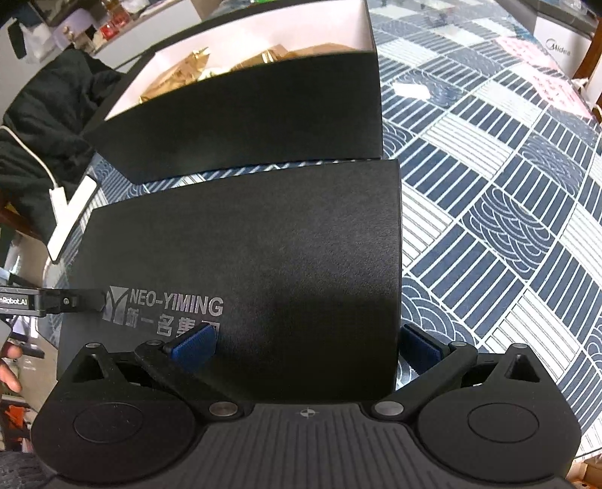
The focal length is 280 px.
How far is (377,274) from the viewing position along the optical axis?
0.127 meters

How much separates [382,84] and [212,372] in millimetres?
347

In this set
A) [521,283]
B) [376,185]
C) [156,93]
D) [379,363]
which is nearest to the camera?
[379,363]

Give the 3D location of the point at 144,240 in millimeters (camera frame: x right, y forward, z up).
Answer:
(-124, 188, 14)

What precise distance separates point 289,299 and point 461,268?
0.144 meters

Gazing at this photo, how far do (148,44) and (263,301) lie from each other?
1.292m

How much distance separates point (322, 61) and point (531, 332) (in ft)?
0.828

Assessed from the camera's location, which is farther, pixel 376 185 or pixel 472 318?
pixel 472 318

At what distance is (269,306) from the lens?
0.138 m

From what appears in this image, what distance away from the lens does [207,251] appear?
0.163 m

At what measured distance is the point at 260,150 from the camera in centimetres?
25.3

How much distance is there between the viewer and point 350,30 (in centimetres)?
27.0

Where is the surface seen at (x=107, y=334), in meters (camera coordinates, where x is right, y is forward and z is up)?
(-0.150, 0.166, -0.057)

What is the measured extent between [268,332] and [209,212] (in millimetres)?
90

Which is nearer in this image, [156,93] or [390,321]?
[390,321]

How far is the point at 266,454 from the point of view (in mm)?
41

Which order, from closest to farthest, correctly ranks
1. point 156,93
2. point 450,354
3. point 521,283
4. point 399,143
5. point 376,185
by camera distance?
point 450,354 → point 376,185 → point 521,283 → point 399,143 → point 156,93

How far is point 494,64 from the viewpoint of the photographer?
27.0 cm

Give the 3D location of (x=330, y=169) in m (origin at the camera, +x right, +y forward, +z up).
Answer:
(0.013, 0.156, 0.051)

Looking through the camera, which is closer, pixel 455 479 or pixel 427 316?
pixel 455 479

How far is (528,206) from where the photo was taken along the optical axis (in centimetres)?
19.8

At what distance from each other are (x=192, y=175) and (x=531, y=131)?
40.4 cm

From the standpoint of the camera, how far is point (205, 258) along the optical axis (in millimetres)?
162
